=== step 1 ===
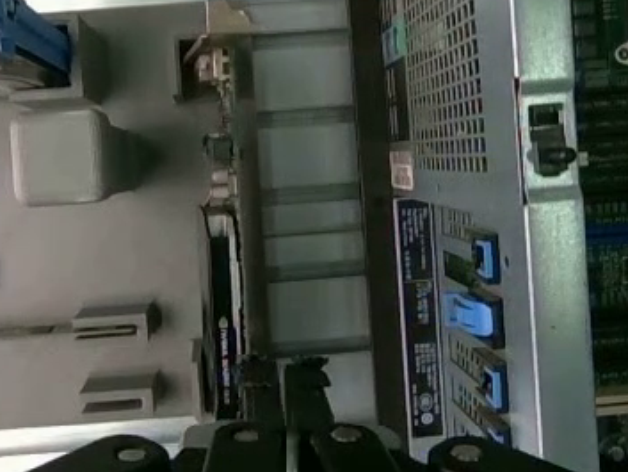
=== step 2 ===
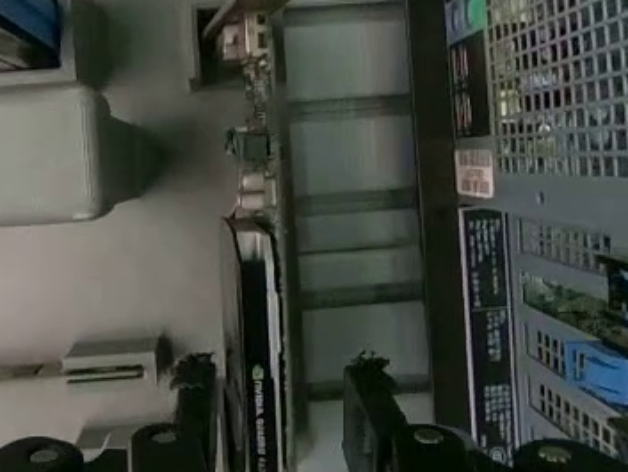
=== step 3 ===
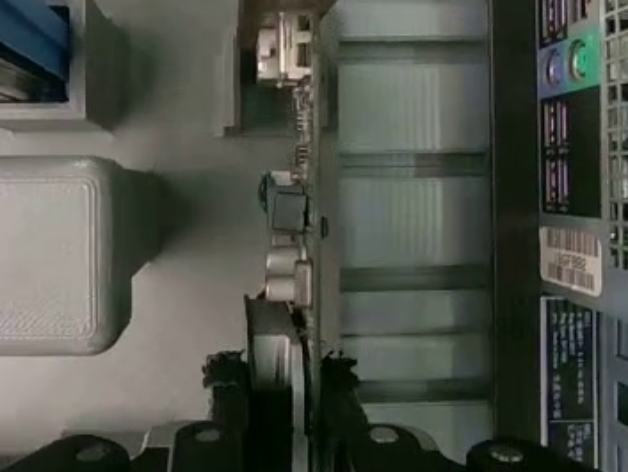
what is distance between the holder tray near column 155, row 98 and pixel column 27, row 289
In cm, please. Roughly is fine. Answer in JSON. {"answer_cm": 15}
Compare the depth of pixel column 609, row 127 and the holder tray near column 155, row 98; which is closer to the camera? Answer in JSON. {"answer": "pixel column 609, row 127"}
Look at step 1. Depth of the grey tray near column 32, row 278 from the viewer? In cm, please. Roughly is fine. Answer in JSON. {"answer_cm": 34}
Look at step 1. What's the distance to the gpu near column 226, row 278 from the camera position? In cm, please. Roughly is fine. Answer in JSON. {"answer_cm": 28}
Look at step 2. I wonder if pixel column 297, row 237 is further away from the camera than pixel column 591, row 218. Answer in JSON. {"answer": true}
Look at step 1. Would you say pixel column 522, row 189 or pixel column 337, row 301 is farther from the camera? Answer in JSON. {"answer": "pixel column 337, row 301"}
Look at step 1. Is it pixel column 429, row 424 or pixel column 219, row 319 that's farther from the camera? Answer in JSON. {"answer": "pixel column 429, row 424"}
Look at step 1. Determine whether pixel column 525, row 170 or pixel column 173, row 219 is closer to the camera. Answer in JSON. {"answer": "pixel column 525, row 170"}
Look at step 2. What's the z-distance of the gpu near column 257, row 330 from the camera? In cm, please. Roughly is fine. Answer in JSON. {"answer_cm": 22}
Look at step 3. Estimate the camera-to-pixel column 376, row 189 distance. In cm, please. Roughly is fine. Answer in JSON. {"answer_cm": 25}
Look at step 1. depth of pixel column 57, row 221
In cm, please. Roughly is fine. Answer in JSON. {"answer_cm": 34}
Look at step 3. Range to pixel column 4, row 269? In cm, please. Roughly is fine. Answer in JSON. {"answer_cm": 9}
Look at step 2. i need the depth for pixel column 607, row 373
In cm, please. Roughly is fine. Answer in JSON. {"answer_cm": 18}
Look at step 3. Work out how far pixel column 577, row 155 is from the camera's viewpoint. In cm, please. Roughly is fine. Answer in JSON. {"answer_cm": 21}
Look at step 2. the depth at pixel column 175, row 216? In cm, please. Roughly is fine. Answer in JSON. {"answer_cm": 29}
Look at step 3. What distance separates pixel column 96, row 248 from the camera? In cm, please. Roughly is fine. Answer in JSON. {"answer_cm": 10}
